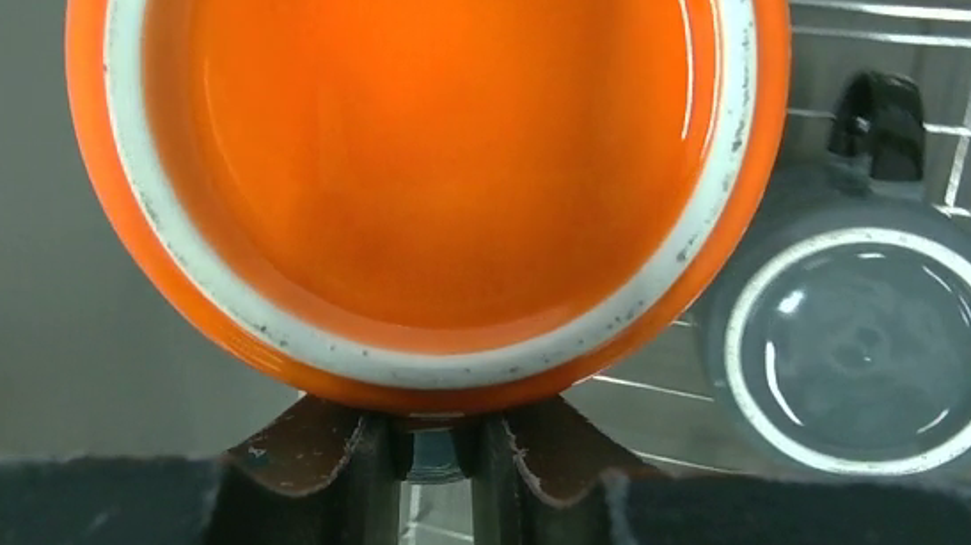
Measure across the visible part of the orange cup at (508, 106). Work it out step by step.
Physical size ≈ 7.5 cm
Opposite edges: (71, 106), (785, 106)
Apparent size = 785 - 71 = 714 px
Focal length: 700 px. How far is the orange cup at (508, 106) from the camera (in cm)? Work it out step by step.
Distance = focal length × physical size / apparent size = 700 × 7.5 / 714 = 7.4 cm
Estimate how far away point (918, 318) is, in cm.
18.1
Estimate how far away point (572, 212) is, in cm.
7.9
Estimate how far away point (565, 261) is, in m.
0.080
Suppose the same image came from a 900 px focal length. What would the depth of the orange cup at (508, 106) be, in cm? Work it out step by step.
Distance = focal length × physical size / apparent size = 900 × 7.5 / 714 = 9.5 cm
